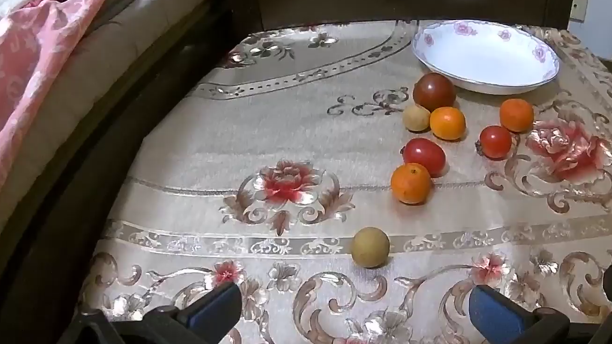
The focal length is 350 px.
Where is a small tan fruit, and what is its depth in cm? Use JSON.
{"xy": [415, 117], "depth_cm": 30.2}
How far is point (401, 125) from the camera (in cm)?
32.2
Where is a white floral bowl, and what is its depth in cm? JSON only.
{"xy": [485, 61], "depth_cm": 38.5}
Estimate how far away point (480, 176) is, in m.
0.272
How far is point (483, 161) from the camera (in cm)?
28.3
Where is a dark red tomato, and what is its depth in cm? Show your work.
Pixel: (434, 91)
Opposite edges: (416, 82), (454, 103)
Span in pixels = √((454 - 416)² + (103 - 82)²) = 43 px
Real span ≈ 4.1 cm
Depth = focal length · real span / span in pixels = 350 · 4.1 / 43 = 33.4 cm
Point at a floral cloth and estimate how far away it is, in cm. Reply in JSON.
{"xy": [277, 123], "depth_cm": 33.3}
